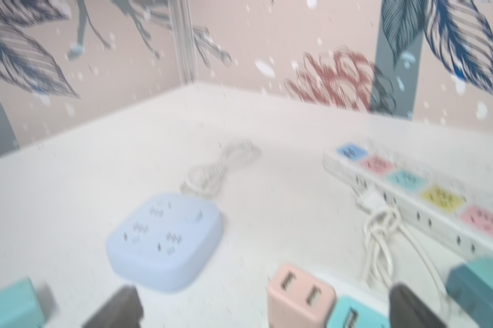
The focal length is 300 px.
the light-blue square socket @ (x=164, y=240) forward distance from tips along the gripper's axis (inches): 6.1
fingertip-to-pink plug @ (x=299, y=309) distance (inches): 3.9
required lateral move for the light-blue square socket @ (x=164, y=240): left
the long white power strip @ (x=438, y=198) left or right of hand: right
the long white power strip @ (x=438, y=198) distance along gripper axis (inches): 7.7
